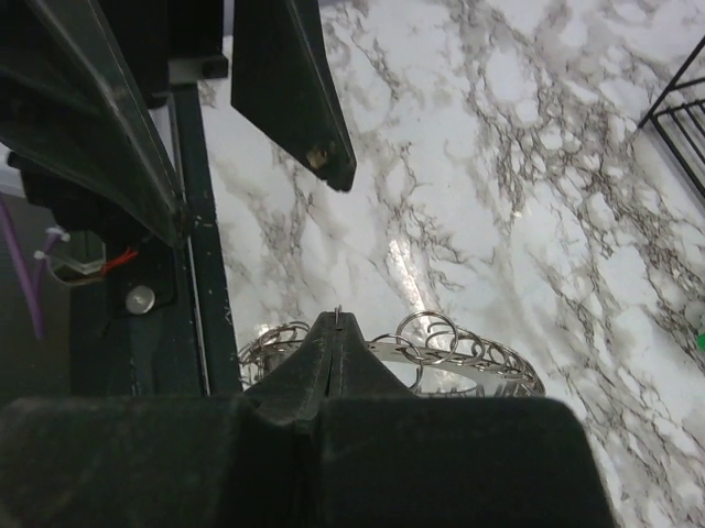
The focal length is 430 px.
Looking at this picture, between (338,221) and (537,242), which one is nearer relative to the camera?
(537,242)

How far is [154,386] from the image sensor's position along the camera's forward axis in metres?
0.396

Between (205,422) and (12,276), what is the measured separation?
1.828ft

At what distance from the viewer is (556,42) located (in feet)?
1.618

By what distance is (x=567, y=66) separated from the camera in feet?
1.569

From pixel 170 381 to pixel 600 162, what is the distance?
1.534 feet

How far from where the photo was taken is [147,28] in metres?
0.149

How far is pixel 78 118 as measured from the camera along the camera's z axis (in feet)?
0.390

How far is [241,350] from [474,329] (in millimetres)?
213

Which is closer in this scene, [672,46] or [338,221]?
[338,221]

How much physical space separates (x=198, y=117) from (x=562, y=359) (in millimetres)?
471

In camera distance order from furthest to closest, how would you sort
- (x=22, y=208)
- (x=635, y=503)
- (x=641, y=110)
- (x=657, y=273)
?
(x=22, y=208) → (x=641, y=110) → (x=657, y=273) → (x=635, y=503)

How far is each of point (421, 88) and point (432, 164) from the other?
10.5cm

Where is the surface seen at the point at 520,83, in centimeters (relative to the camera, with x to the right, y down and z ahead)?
(18.3, -20.4, 47.7)

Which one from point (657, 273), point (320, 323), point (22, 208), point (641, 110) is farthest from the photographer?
point (22, 208)

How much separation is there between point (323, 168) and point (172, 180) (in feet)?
0.192

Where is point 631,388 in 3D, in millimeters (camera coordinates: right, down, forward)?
(225, 100, 349)

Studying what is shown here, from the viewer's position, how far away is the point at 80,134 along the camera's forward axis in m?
0.123

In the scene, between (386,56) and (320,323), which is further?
(386,56)

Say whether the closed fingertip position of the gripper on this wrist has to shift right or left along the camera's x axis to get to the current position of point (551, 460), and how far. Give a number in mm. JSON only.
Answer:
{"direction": "right", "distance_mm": 20}

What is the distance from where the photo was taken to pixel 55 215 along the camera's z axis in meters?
0.364

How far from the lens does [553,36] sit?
497mm

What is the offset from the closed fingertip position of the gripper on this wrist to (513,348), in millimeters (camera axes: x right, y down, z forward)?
(143, 51, 223)

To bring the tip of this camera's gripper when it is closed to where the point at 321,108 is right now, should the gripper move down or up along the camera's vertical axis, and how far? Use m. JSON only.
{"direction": "up", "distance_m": 0.072}

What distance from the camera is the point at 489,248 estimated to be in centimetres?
40.9

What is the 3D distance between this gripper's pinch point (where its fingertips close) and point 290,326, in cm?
26.0

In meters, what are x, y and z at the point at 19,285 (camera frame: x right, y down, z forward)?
(-0.358, 0.020, 0.455)
